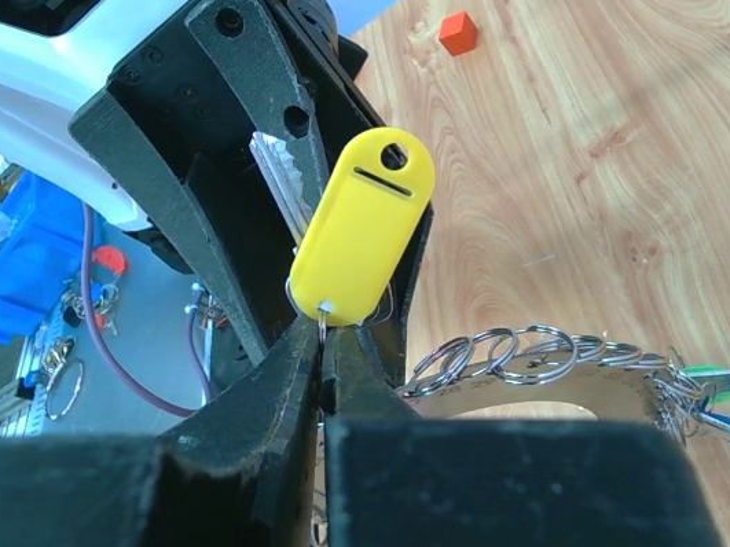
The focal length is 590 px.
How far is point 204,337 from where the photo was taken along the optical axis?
620 mm

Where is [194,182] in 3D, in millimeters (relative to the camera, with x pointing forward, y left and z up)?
(179, 52, 28)

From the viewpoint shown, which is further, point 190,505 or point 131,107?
point 131,107

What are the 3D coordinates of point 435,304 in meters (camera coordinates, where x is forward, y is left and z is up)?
(0.453, -0.053, -0.023)

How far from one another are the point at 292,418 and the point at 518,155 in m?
0.41

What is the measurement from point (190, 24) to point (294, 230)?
0.07 m

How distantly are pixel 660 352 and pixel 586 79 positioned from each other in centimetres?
22.1

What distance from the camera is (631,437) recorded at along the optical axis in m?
0.04

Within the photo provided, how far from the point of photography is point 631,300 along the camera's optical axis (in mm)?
362

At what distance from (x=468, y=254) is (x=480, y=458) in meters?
0.43

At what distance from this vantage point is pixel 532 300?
403 mm

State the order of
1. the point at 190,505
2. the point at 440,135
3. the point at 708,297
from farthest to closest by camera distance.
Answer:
the point at 440,135, the point at 708,297, the point at 190,505

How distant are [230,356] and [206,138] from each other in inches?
16.59

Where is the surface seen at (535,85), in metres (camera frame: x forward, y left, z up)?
(0.478, -0.138, 0.152)

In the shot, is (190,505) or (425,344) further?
(425,344)

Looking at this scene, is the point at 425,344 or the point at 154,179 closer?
the point at 154,179

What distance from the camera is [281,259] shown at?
0.648 feet

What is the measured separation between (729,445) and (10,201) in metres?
0.99

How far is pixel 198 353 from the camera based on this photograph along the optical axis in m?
0.61

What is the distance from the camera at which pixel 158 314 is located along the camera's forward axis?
0.70m

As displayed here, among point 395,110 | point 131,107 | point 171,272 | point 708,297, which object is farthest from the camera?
point 171,272

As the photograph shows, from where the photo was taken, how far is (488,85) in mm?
511

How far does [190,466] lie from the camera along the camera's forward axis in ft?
0.14
